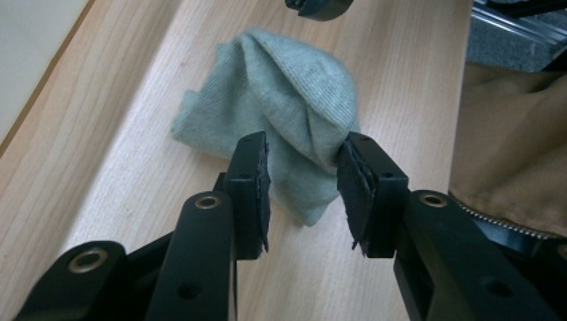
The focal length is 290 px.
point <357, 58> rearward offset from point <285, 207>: 1.2 inches
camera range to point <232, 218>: 2.7 inches
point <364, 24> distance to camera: 7.0 inches
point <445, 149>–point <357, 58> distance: 2.9 inches
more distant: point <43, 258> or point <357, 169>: point <43, 258>
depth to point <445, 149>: 6.5 inches
